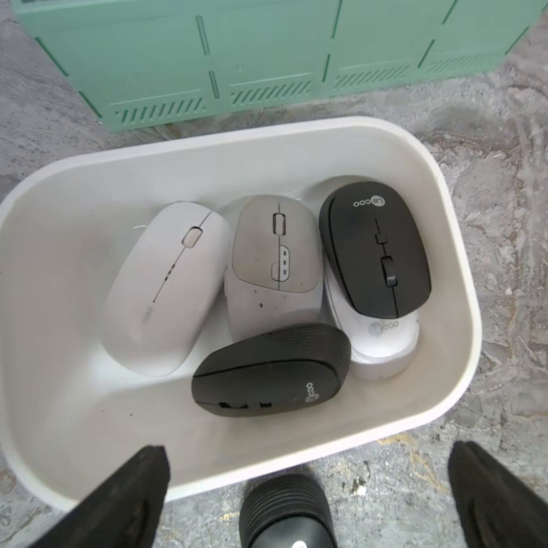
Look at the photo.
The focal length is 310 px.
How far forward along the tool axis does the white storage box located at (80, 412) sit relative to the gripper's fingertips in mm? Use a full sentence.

The axial distance from the jaws to the white storage box located at (80, 412) is 64 millimetres.

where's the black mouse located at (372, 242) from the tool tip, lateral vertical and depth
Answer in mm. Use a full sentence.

The three-part move needed to put the fingertips on the black mouse located at (372, 242) is 39 millimetres to the right, 22 millimetres up and 114 millimetres forward.

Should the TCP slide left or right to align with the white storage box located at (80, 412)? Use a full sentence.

To center on the white storage box located at (80, 412), the arm must translate left.

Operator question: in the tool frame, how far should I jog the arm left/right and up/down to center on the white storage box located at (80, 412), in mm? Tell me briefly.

You'd move 132 millimetres to the left and 56 millimetres down.

